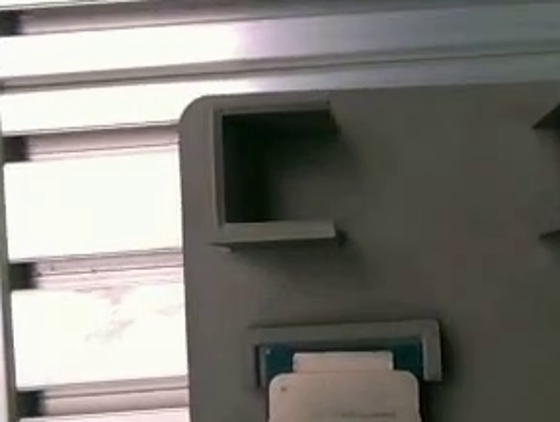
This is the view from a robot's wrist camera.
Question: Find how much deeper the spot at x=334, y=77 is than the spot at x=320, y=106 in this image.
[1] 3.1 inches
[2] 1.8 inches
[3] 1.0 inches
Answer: [2] 1.8 inches

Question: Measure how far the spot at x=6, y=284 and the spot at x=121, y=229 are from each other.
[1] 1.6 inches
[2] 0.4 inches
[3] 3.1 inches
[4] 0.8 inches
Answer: [1] 1.6 inches

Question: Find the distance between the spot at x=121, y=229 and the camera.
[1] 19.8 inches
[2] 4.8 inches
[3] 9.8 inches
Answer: [3] 9.8 inches

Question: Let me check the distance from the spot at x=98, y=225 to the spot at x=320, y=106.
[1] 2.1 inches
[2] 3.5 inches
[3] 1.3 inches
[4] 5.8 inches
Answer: [2] 3.5 inches

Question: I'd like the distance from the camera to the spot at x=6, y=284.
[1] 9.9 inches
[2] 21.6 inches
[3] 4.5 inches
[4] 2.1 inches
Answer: [1] 9.9 inches

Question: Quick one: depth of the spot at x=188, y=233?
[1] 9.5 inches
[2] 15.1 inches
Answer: [1] 9.5 inches

